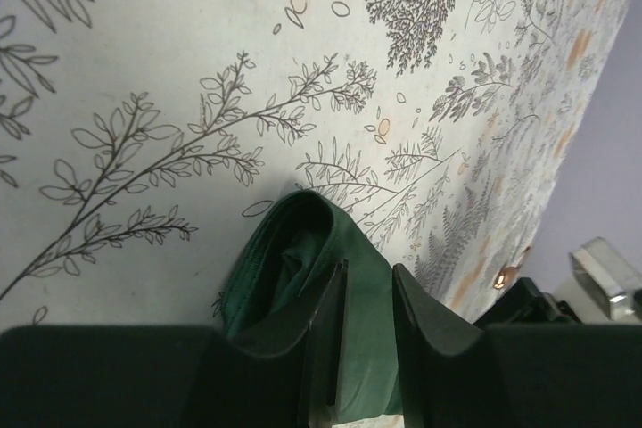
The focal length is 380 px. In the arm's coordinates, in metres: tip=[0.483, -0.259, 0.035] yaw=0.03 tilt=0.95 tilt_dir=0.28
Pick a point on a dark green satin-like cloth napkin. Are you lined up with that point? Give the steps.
Dark green satin-like cloth napkin: pixel (308, 235)
Going straight down, the gripper lands at: (359, 261)
Error right in the picture: about -0.015 m
Error up in the picture: about 0.019 m
Picture right, in the arm's axes = (cos(yaw), sin(yaw)) = (cos(0.03), sin(0.03)) = (1.000, 0.030)
Picture up, in the arm's axes = (-sin(yaw), cos(yaw)) = (-0.030, 1.000)
Move = error right * picture right + error up * picture up = -0.015 * (1.000, 0.030) + 0.019 * (-0.030, 1.000) = (-0.016, 0.019) m
Target = tip + move = (0.483, -0.259) + (-0.016, 0.019) = (0.467, -0.240) m
Length of the move = sqrt((-0.016)^2 + 0.019^2) = 0.025 m
Lined up (within 0.02 m)? 0.025 >= 0.02, so no
